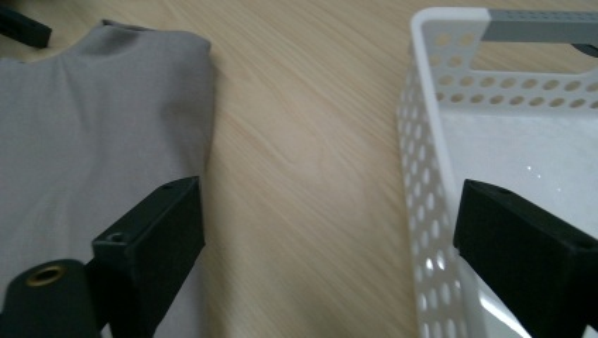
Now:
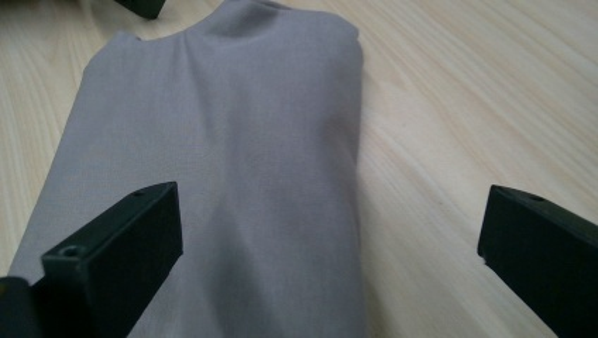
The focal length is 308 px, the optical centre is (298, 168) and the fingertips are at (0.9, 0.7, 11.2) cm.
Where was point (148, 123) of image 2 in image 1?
[35, 124]
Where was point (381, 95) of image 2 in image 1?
[234, 88]
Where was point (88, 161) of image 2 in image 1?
out of view
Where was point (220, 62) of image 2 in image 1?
[91, 73]
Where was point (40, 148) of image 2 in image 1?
out of view
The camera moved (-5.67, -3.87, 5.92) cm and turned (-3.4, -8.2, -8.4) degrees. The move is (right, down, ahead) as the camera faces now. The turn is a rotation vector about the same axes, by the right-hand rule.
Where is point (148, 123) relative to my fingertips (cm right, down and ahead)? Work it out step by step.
In image 1: (35, 124)
Lens distortion: small
Corrected for the turn = (35, 124) rotated by (3.4, 8.2, 8.4) degrees = (110, 79)
Shift in y = 79 - 123 = -44 px
Pixels from centre = 79 - 168 = -89 px
Depth = (focal length × move down - pixels from centre × move ahead) / shift = (308 × (-3.87) - (-89) × 5.92) / (-44) = (-1191.96 - (-526.88)) / (-44) = -665.08 / (-44) = 15.1 cm
Right of the camera = (x - centre x) × depth / focal length = (148 - 298) × 15.1 / 308 = -7.4 cm
Down from the camera = (y - centre y) × depth / focal length = (123 - 168) × 15.1 / 308 = -2.2 cm
From the fingertips = (right, down, depth) - fingertips = (-7.4, -2.2, 15.1) - (0.9, 0.7, 11.2) = (-8.3, -2.9, 3.9) cm
If I closed now, would that point be between the fingertips? no
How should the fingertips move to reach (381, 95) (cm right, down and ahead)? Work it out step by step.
In image 1: (234, 88)
Lens distortion: small
Corrected for the turn = (234, 88) rotated by (3.4, 8.2, 8.4) degrees = (292, 64)
Shift in x = 292 - 381 = -89 px
Pixels from centre = 292 - 298 = -6 px
Depth = (focal length × move right - pixels from centre × move ahead) / shift = (308 × (-5.67) - (-6) × 5.92) / (-89) = (-1746.36 - (-35.52)) / (-89) = -1710.84 / (-89) = 19.2 cm
Right of the camera = (x - centre x) × depth / focal length = (381 - 298) × 19.2 / 308 = 5.2 cm
Down from the camera = (y - centre y) × depth / focal length = (95 - 168) × 19.2 / 308 = -4.6 cm
From the fingertips = (right, down, depth) - fingertips = (5.2, -4.6, 19.2) - (0.9, 0.7, 11.2) = (4.3, -5.3, 8.0) cm
If I closed now, would that point be between the fingertips? no
